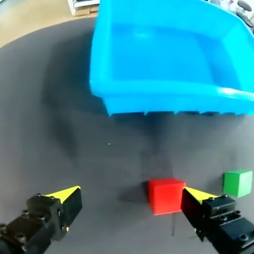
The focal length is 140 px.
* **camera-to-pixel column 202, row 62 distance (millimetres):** 166
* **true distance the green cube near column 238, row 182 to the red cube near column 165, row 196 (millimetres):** 96
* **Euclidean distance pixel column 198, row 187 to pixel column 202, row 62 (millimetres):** 171
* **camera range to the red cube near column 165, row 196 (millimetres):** 108
